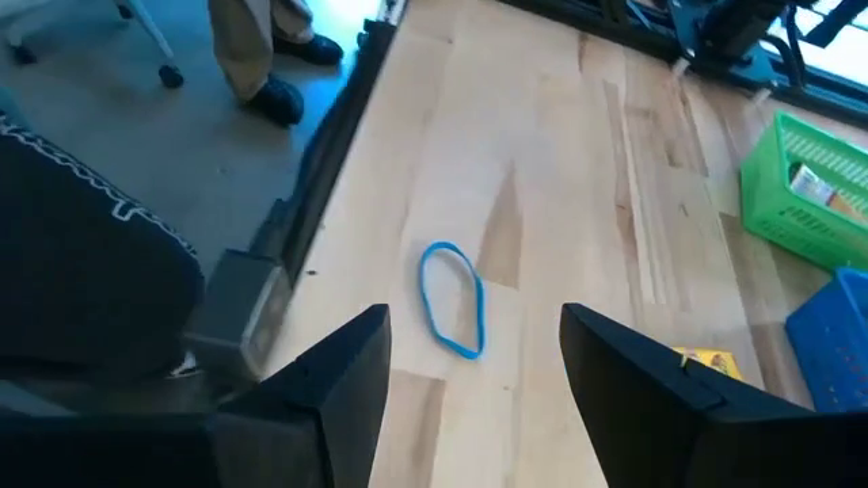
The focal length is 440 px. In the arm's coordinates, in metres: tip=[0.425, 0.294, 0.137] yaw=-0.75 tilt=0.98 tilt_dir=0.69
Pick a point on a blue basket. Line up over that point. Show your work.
Blue basket: at (827, 331)
Where the gripper would land: (410, 436)
Gap right in the image ≈ 0.276 m
Gap up in the image ≈ 0.072 m
Image right, in the arm's axes = (cos(yaw), sin(yaw)) = (cos(-0.75), sin(-0.75)) = (0.732, -0.682)
Image up, in the arm's axes = (-sin(yaw), cos(yaw)) = (0.682, 0.732)
Move = gap right × image right + gap up × image up = 0.276 × (0.732, -0.682) + 0.072 × (0.682, 0.732) = (0.251, -0.136) m
Goal = tip + move = (0.425, 0.294) + (0.251, -0.136) = (0.676, 0.158) m
Length of the move = √(0.251² + (-0.136)²) = 0.285 m
Lined up before the move (within 0.02 m)? 0.285 ≥ 0.02, so no
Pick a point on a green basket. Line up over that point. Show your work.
Green basket: at (800, 224)
Where the gripper would land: (410, 436)
Gap right in the image ≈ 0.314 m
Gap up in the image ≈ 0.171 m
Image right, in the arm's axes = (cos(yaw), sin(yaw)) = (cos(-0.75), sin(-0.75)) = (0.732, -0.682)
Image up, in the arm's axes = (-sin(yaw), cos(yaw)) = (0.682, 0.732)
Move = gap right × image right + gap up × image up = 0.314 × (0.732, -0.682) + 0.171 × (0.682, 0.732) = (0.346, -0.089) m
Goal = tip + move = (0.425, 0.294) + (0.346, -0.089) = (0.771, 0.205) m
Length of the move = √(0.346² + (-0.089)²) = 0.357 m
Lined up before the move (within 0.02 m)? 0.357 ≥ 0.02, so no
